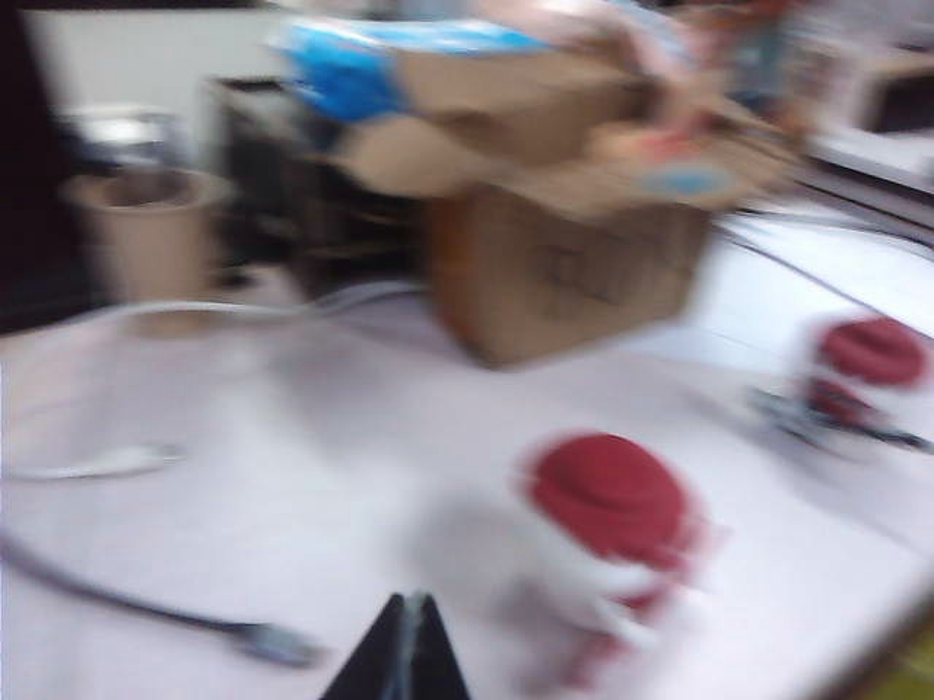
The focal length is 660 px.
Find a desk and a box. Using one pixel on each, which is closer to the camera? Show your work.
Desk: at (294, 483), depth ≈ 32.9 cm
Box: at (584, 279), depth ≈ 41.8 cm
Compare the depths: 32.9 < 41.8
Closer to the camera: desk
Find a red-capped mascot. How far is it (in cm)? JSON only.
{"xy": [606, 511], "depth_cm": 23.3}
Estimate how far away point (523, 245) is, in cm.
38.2
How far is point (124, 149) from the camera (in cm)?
49.8
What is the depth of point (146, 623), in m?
0.26
